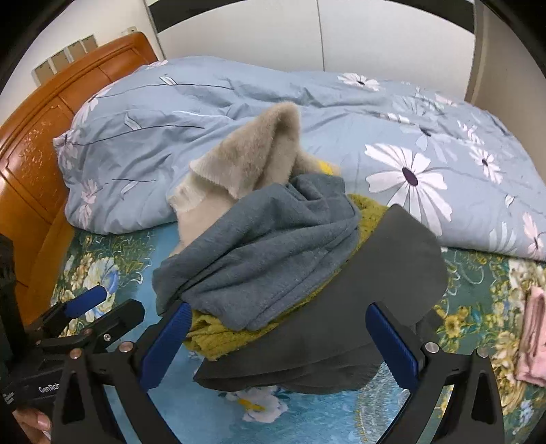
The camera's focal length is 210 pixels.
Prompt: How far does the camera sit from point (238, 156)?
Response: Close to 10.3 inches.

Prompt: How far is point (282, 288) from me, looking through this camera?
Response: Somewhere near 7.6 inches.

Prompt: how far past point (238, 322) is point (200, 404), depth-wise
Response: Around 2.4 inches deeper.

Prompt: What's the distance from my viewpoint to point (370, 170)?
Response: About 14.5 inches.

Prompt: In terms of distance from the camera, does point (401, 163) exceed point (233, 316)?
Response: yes

